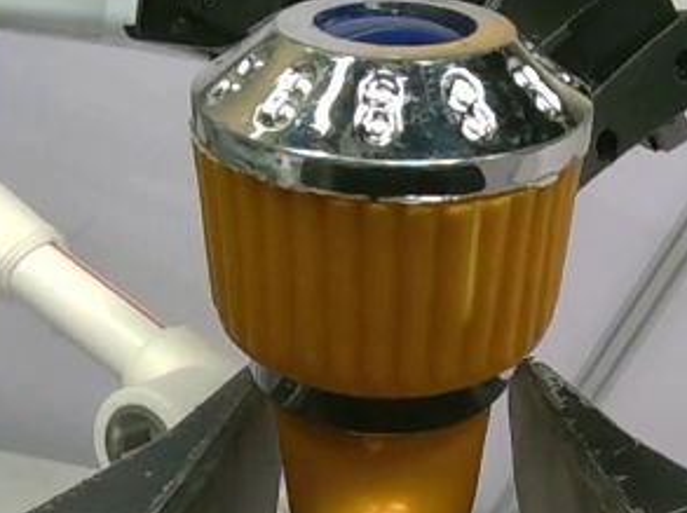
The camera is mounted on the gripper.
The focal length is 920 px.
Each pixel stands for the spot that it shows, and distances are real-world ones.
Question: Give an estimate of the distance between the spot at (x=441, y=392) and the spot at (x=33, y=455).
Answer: About 93.9cm.

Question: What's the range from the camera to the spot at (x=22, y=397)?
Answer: About 94.0cm.

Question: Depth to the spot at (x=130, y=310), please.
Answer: About 33.5cm.

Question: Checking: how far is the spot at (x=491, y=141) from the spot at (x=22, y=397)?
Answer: About 92.5cm.

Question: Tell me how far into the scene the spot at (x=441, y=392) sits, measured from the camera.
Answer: About 10.7cm.

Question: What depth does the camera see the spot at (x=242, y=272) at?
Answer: About 10.3cm.

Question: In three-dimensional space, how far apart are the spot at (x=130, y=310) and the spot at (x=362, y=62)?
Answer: About 25.9cm.

